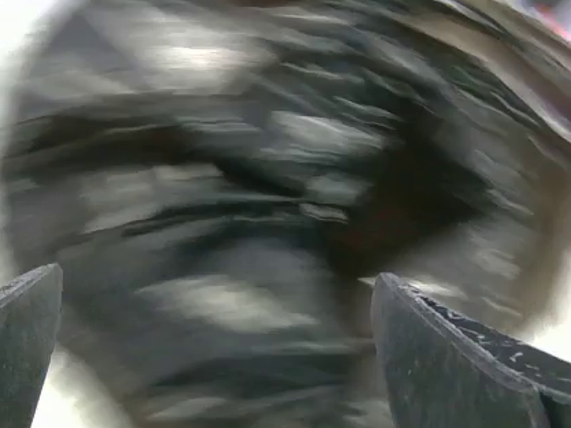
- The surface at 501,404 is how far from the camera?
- roughly 7.8 cm
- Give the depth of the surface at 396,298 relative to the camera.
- roughly 12.9 cm
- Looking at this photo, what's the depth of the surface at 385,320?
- roughly 13.8 cm
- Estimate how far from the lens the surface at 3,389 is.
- roughly 10.7 cm
